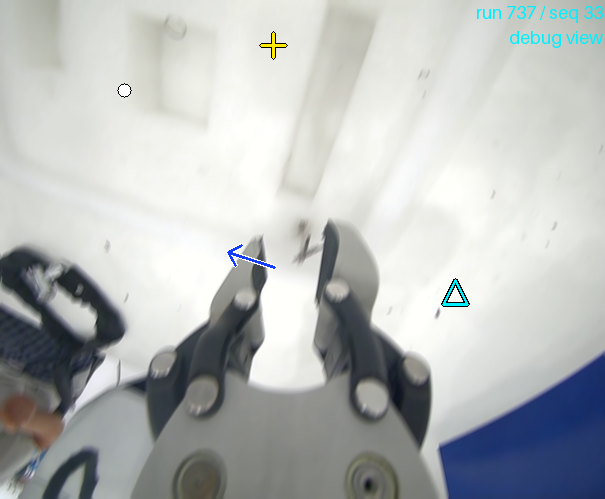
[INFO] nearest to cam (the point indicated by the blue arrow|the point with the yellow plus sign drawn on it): The point with the yellow plus sign drawn on it
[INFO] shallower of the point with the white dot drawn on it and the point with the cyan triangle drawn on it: The point with the white dot drawn on it
